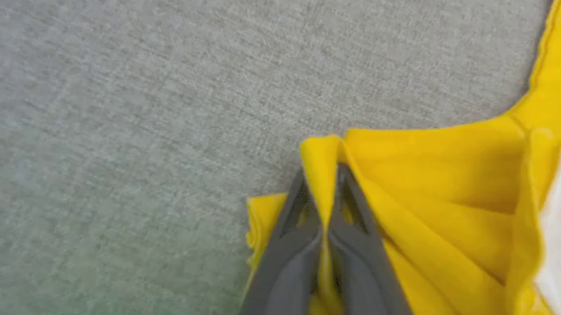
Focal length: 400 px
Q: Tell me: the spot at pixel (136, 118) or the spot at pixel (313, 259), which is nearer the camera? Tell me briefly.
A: Looks like the spot at pixel (313, 259).
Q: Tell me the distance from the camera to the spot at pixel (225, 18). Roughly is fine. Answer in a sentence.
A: I'd say 12 centimetres.
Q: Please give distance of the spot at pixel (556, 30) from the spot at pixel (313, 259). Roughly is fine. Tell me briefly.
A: Roughly 13 centimetres in a straight line.
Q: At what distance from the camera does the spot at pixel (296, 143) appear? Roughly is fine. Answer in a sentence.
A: I'd estimate 11 centimetres.
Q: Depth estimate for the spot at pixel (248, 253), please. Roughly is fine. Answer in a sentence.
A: The depth is 10 centimetres.
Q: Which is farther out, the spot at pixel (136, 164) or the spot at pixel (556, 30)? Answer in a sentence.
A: The more distant is the spot at pixel (556, 30).
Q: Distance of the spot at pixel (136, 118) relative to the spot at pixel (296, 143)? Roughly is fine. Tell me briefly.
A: ~4 centimetres
